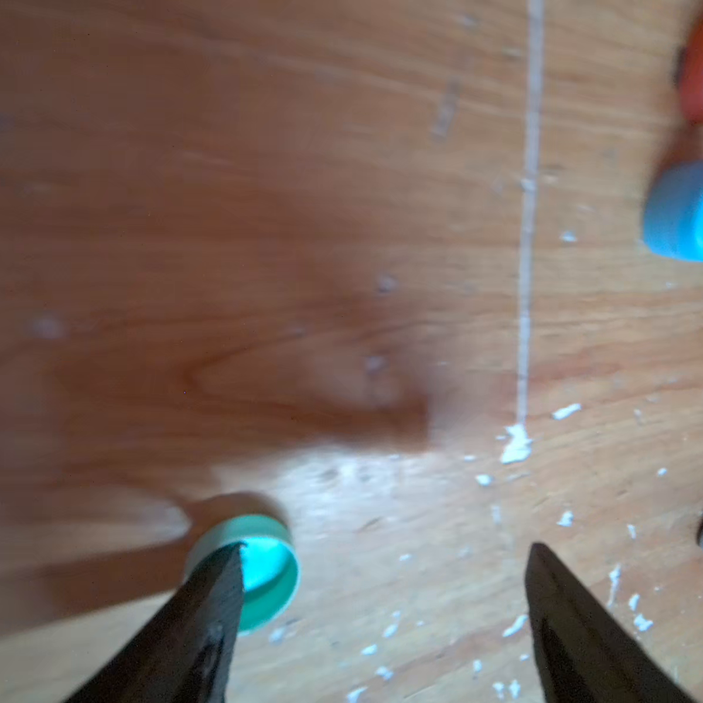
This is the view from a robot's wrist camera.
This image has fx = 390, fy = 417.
the green cap at (272, 579) horizontal side vs hand: left
gripper line to the green cap at (272, 579), vertical (wrist cam) (cm): 0.8 down
